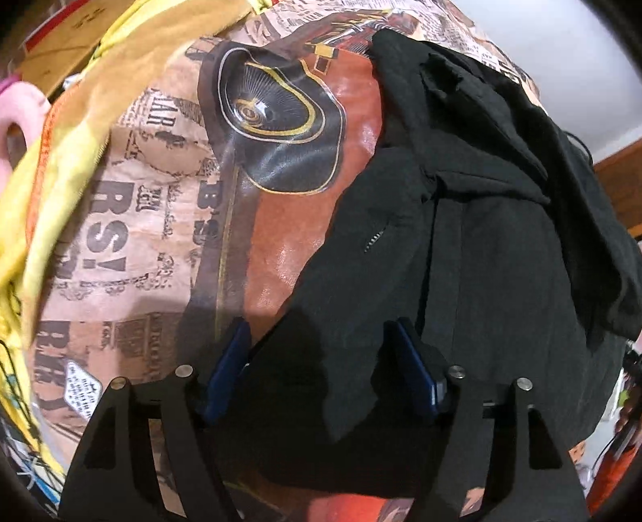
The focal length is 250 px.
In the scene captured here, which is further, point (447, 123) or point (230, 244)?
point (447, 123)

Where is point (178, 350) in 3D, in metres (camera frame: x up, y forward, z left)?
(-0.045, 0.104, 0.071)

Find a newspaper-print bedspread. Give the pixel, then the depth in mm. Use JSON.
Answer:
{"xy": [152, 224], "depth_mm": 115}

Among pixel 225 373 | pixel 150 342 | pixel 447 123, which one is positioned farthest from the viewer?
pixel 447 123

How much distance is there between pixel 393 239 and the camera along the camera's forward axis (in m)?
0.129

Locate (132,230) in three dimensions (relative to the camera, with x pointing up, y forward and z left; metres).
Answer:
(0.017, 0.108, 0.105)

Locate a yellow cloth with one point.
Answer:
(67, 168)

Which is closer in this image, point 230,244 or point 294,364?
point 294,364

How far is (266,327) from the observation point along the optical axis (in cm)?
12.1

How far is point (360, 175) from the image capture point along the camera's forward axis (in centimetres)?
14.2

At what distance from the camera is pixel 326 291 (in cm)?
11.8

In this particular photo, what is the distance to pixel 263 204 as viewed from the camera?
141 mm

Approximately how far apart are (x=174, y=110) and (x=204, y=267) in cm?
9.6

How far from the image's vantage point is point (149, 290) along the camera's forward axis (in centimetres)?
10.6

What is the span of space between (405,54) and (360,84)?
8.3 centimetres

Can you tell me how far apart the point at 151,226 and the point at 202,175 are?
0.147 feet

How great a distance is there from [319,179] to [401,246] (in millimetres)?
66

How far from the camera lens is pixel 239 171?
0.142 meters

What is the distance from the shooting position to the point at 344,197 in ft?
0.451
